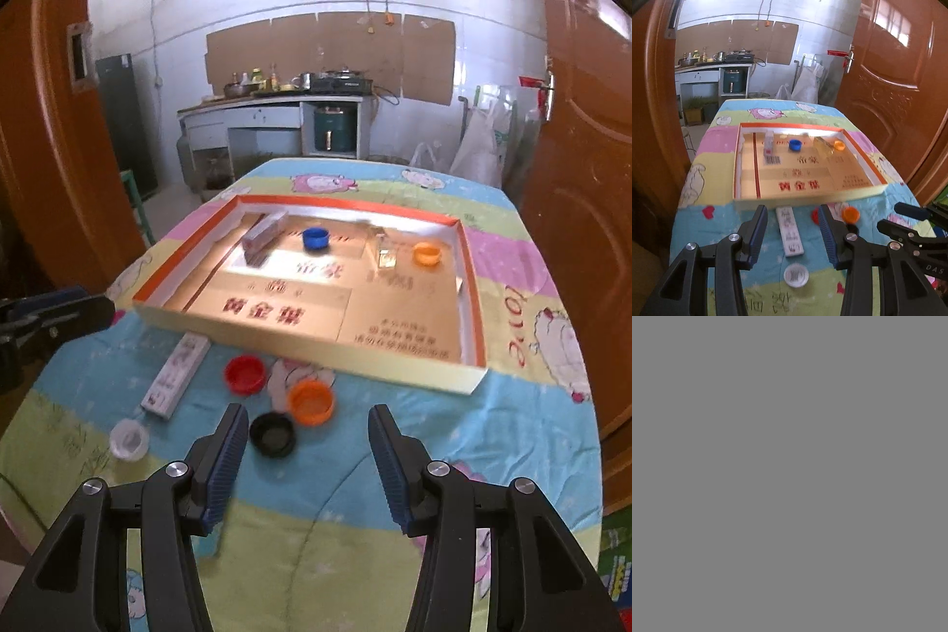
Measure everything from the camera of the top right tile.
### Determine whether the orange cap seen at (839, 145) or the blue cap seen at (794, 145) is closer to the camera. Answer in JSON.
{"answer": "blue cap"}

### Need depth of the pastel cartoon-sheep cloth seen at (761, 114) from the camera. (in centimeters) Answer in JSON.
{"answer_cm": 49.2}

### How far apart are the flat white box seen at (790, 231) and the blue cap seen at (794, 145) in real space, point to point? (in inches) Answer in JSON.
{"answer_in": 7.9}

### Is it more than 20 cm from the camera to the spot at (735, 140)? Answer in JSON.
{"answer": true}

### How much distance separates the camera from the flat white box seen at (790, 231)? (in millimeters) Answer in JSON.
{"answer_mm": 187}

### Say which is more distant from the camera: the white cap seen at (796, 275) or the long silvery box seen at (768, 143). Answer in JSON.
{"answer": "long silvery box"}

